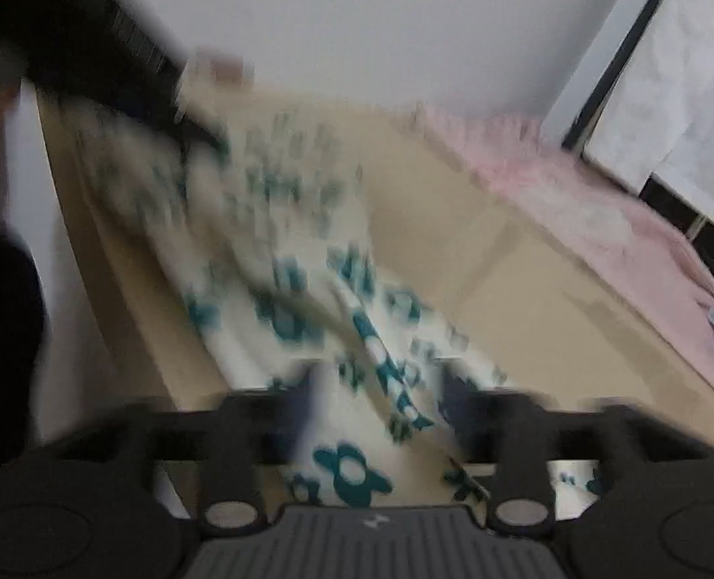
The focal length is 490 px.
(1) Work out how far the surface at [376, 118] is from the camera's viewpoint. Answer in cm. Answer in a sentence.
Solution: The depth is 64.2 centimetres.
(2) Does the surface at [672, 202] fall at a range of less than 60 centimetres from the camera?
Solution: No.
(3) Tell me: the surface at [530, 273] or the surface at [213, 498], which is nearer the camera? Tell me briefly.
Solution: Going with the surface at [213, 498].
(4) Give me the range from the camera to the surface at [344, 77]. Answer in cm. Tell me briefly.
Solution: Estimated at 60.2 centimetres.
(5) Tell which is farther away: the surface at [631, 508] or the surface at [673, 148]. Answer in a sentence.
Solution: It would be the surface at [673, 148].
(6) Calculate the distance from the surface at [530, 273] to the surface at [631, 508]. Answer in cm. Answer in a sentence.
Solution: It's about 43.4 centimetres.
(7) distance from the surface at [672, 202] to the surface at [213, 498]? Answer in cm. Tell me briefly.
Solution: roughly 90.3 centimetres
(8) Please give distance of the surface at [376, 118] from the surface at [344, 77]. Answer in cm. Tell me briefly.
Solution: About 7.3 centimetres, straight-line.
